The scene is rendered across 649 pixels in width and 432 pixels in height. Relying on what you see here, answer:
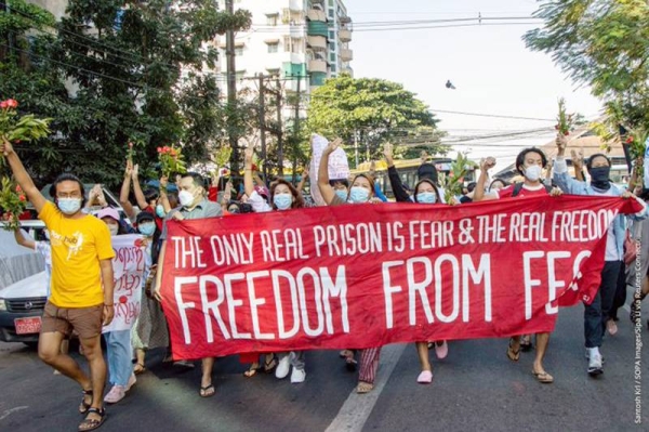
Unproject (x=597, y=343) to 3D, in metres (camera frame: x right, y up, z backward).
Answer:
(2.27, -1.06, -5.15)

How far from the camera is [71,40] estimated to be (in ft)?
47.7

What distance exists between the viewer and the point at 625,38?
9.93m

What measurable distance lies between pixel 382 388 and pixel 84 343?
2.28 meters

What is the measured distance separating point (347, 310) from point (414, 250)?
74 cm

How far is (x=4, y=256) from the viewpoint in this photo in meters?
8.37

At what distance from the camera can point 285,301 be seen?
5078mm

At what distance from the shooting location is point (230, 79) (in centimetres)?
2081

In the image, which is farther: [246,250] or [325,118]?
[325,118]

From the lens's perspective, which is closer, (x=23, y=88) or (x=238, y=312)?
(x=238, y=312)

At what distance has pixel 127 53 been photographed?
14867 millimetres

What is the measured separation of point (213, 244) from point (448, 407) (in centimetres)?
226

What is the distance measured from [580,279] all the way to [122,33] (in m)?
13.1

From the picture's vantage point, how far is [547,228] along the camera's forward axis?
5.14 metres

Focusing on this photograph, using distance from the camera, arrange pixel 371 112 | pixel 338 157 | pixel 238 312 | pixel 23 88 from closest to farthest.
pixel 238 312
pixel 338 157
pixel 23 88
pixel 371 112

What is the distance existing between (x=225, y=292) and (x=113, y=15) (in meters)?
12.0

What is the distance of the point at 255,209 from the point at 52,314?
7.52 ft

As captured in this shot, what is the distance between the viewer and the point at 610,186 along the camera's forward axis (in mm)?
5578

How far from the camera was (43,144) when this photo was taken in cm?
1339

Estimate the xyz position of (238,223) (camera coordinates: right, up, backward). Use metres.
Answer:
(-0.72, -0.06, -5.21)

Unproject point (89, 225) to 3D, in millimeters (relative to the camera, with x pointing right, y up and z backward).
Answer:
(-1660, -69, -4363)

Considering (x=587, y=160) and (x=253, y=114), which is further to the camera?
(x=253, y=114)

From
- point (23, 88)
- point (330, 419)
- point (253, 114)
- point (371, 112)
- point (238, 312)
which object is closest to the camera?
point (330, 419)
